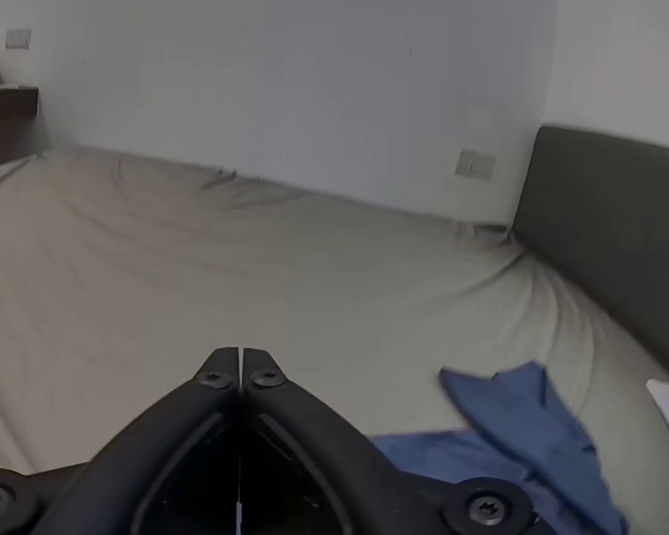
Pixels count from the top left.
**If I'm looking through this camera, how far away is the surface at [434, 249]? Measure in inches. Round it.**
45 inches, roughly.

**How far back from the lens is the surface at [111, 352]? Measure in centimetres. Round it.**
42 centimetres, roughly.

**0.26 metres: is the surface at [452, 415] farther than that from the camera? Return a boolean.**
true

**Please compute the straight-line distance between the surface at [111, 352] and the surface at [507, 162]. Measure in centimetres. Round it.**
Approximately 158 centimetres.

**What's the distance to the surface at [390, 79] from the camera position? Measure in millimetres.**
Depth: 1287 millimetres.

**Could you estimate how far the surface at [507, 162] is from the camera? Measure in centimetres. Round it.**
The camera is 146 centimetres from the surface at [507, 162].

